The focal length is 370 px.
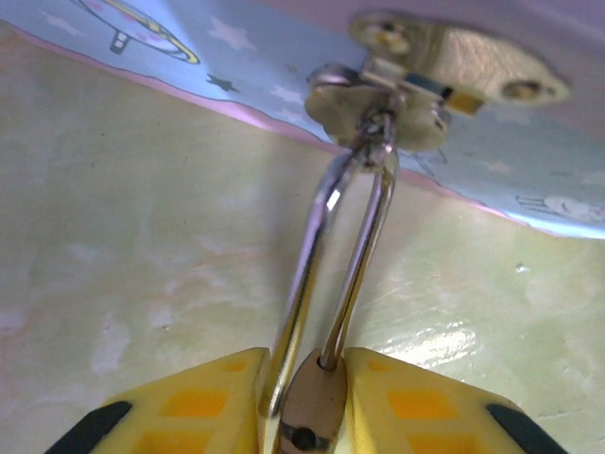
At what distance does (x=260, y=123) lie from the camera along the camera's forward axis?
0.096 meters

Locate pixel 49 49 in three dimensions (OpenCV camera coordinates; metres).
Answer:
(-0.061, -0.042, 0.088)

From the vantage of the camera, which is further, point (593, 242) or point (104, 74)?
point (593, 242)

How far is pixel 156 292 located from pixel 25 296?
0.030 meters

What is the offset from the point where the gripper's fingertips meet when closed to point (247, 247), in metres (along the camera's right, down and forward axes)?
(-0.016, -0.024, 0.002)

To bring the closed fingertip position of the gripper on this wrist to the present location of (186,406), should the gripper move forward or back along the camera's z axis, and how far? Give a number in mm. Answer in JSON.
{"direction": "back", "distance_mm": 29}

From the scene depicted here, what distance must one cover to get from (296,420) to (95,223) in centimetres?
6.7

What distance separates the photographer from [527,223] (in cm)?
10.9

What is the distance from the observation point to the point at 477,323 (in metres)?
0.109

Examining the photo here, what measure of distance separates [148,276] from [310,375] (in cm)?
4.7

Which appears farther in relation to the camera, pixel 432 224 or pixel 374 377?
pixel 432 224

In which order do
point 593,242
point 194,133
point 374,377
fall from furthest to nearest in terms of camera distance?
point 593,242 → point 194,133 → point 374,377

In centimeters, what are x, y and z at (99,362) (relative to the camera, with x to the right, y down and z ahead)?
(-5.1, 3.4, 9.3)

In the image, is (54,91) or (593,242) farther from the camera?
(593,242)

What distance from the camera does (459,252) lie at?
10.7cm

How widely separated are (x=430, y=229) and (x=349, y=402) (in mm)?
52

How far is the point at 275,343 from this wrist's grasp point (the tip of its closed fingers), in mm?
8

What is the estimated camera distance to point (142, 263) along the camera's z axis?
0.094m

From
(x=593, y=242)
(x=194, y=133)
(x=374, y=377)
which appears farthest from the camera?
(x=593, y=242)

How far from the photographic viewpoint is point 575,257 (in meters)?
0.114

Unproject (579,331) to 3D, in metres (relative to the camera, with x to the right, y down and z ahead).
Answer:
(0.086, 0.033, 0.115)

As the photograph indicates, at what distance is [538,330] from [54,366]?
135 millimetres

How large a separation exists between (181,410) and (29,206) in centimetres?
6.3

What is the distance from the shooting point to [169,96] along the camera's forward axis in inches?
3.66

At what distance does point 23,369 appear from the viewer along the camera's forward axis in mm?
90

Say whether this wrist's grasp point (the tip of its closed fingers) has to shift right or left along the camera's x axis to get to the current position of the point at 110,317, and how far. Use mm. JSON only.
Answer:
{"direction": "left", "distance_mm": 50}

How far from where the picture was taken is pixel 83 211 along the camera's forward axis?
3.58 inches
